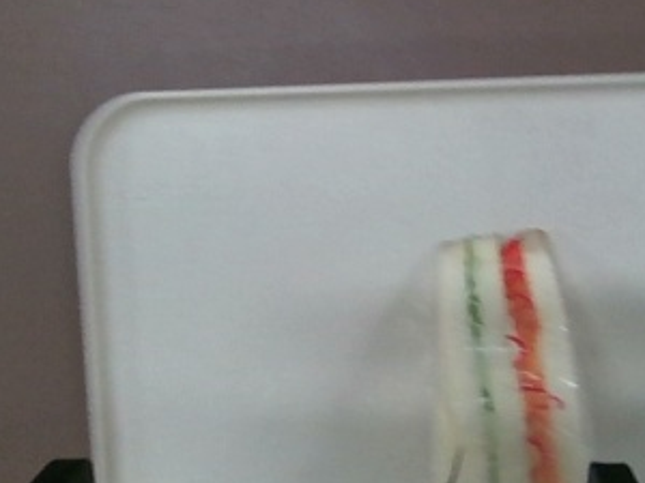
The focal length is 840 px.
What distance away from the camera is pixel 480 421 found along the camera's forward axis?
31.9 centimetres

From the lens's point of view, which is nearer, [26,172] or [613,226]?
[613,226]

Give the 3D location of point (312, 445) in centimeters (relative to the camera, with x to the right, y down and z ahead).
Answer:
(-0.4, 9.5, 39.5)

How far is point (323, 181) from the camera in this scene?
380 millimetres

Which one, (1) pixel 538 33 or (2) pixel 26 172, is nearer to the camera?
(1) pixel 538 33

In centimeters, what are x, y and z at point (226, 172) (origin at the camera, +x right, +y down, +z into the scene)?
(-4.3, -3.2, 38.4)

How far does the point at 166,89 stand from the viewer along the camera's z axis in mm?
387

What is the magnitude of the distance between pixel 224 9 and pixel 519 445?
8.96 inches

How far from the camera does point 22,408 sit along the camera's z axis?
1.354 feet

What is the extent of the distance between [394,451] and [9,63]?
0.827ft

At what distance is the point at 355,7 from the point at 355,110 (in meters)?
0.047

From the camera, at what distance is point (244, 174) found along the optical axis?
15.10 inches

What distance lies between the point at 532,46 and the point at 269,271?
157 mm

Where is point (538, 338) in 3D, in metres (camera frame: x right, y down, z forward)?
(0.088, 0.039, 0.336)

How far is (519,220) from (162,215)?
0.163m

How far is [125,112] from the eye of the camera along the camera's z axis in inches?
15.21

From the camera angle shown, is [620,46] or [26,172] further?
[26,172]

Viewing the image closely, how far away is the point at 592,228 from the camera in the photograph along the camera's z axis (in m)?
0.369

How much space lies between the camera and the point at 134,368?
1.314 feet

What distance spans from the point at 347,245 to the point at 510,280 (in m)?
0.076

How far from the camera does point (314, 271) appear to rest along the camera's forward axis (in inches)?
15.16
